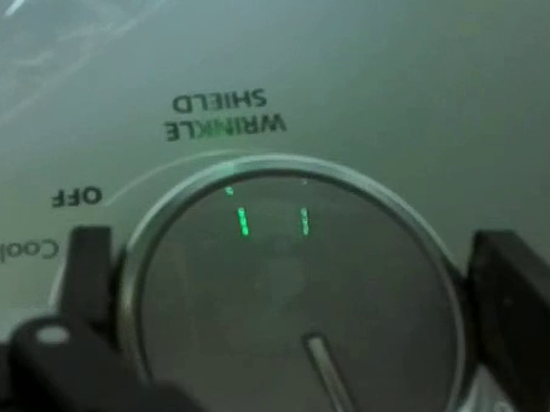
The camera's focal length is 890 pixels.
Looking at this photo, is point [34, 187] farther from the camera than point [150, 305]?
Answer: Yes.
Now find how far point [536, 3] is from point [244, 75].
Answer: 76 mm.
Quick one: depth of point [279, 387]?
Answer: 152 mm.
